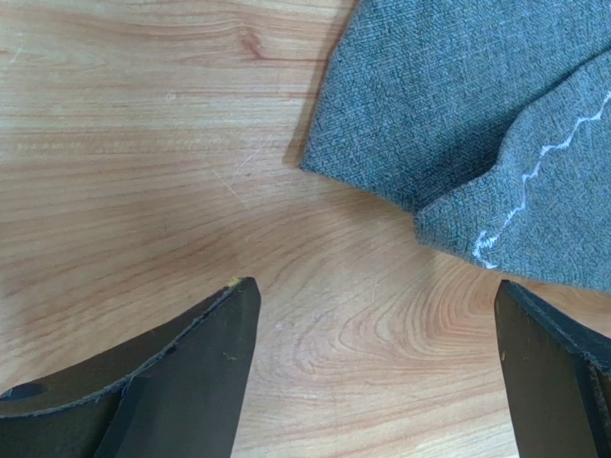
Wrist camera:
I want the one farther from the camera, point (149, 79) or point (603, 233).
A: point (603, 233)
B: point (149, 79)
A
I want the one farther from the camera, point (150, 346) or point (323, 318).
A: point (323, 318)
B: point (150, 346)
A
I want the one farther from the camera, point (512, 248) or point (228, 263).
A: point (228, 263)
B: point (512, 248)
B
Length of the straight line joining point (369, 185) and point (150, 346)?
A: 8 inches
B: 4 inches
B
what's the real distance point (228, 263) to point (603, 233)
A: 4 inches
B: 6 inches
B
